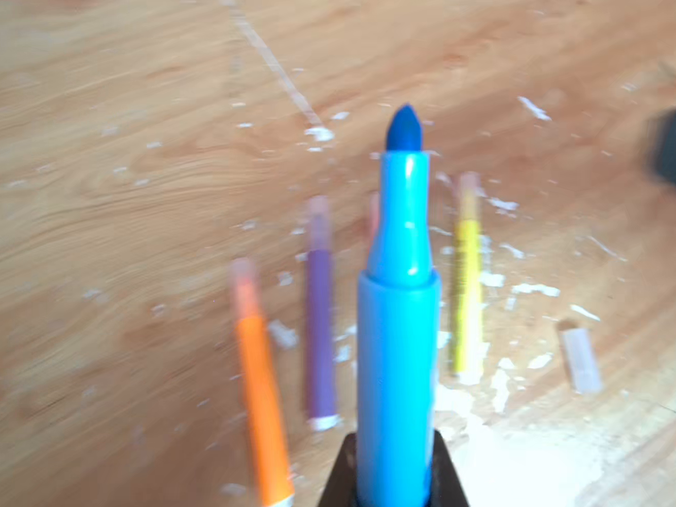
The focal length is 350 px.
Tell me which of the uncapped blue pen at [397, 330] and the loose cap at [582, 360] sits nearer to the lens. The uncapped blue pen.
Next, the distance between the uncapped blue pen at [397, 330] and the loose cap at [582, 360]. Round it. Approx. 9 in.
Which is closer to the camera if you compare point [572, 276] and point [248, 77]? Point [572, 276].
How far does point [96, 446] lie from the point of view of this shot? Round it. Approx. 8 in.
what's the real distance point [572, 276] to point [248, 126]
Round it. Approx. 10 in.
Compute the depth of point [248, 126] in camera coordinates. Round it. Approx. 11 in.
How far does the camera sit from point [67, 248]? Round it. Approx. 10 in.
